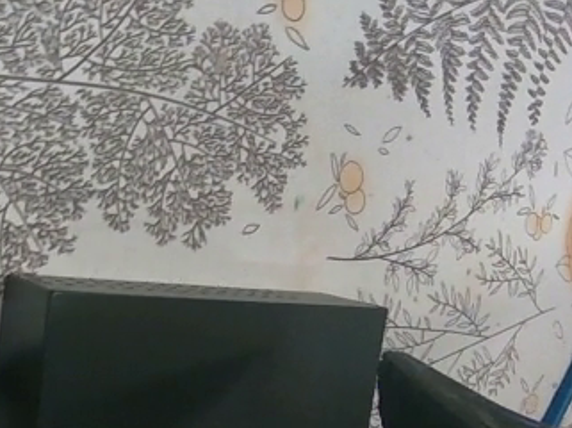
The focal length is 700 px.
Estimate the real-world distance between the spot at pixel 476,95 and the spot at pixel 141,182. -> 137 mm
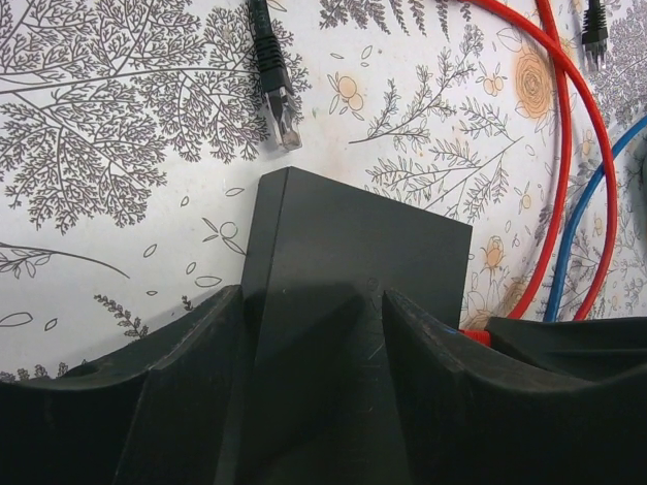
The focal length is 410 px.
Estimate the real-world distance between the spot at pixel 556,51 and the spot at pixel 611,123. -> 105 mm
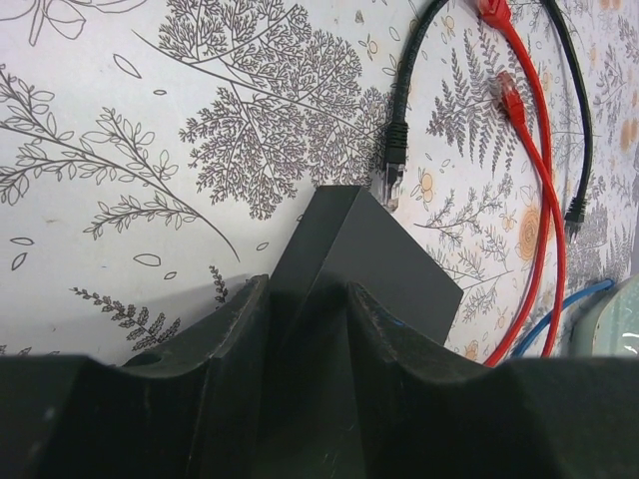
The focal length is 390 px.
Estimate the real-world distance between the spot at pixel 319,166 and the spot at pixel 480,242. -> 152 mm
